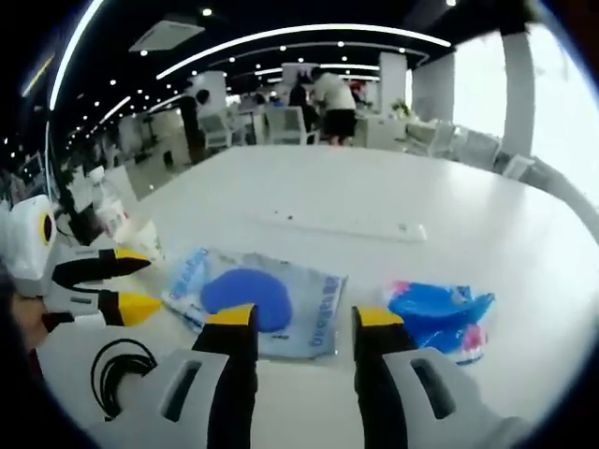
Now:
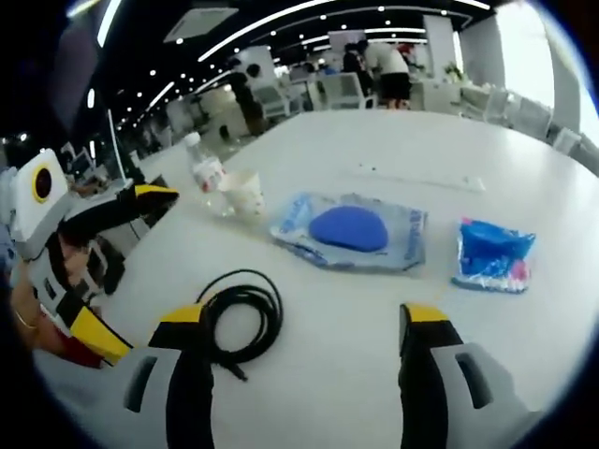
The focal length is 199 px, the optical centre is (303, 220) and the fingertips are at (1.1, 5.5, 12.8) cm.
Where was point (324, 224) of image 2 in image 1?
[217, 292]
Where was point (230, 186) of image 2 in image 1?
[126, 234]
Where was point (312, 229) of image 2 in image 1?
[203, 297]
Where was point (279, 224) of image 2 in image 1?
[170, 288]
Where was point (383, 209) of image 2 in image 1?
[290, 274]
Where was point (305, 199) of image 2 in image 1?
[201, 258]
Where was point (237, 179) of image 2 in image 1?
[134, 225]
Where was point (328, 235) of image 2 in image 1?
[219, 307]
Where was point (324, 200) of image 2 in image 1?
[222, 259]
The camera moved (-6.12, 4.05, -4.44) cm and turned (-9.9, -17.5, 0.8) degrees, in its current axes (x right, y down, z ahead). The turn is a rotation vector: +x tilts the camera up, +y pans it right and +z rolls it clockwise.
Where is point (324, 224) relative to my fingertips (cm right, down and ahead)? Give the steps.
Match in image 1: (217, 292)
Lens distortion: too large to triangulate
Depth ≈ 28.2 cm
Right of the camera = (x - centre x) * depth / focal length = (324 - 303) * 28.2 / 199 = 3.0 cm
Down from the camera = (y - centre y) * depth / focal length = (224 - 220) * 28.2 / 199 = 0.6 cm
Offset = (right, down, depth) - fingertips = (3.0, 0.6, 28.2) - (1.1, 5.5, 12.8) = (1.9, -4.9, 15.4) cm
Between the fingers? no
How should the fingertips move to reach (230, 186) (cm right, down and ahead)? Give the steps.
Match in image 1: (126, 234)
Lens distortion: too large to triangulate
Depth ≈ 32.0 cm
Right of the camera ≈ -12.4 cm
Down from the camera ≈ -5.8 cm
Offset = (right, down, depth) - fingertips = (-12.4, -5.8, 32.0) - (1.1, 5.5, 12.8) = (-13.5, -11.3, 19.2) cm
Between the fingers? no
